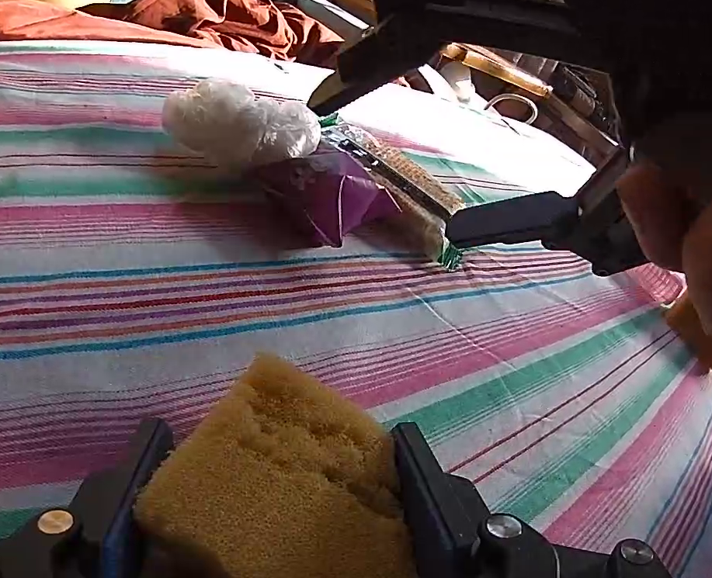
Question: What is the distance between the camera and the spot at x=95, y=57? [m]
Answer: 0.264 m.

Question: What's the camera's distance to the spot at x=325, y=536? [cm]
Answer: 8.5 cm.

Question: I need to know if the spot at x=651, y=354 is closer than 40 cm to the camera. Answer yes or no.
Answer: Yes.

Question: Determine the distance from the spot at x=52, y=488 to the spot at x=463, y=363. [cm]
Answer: 15.9 cm.

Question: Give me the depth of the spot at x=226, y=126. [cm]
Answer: 20.1 cm.

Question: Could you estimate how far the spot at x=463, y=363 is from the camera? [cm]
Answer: 19.6 cm.

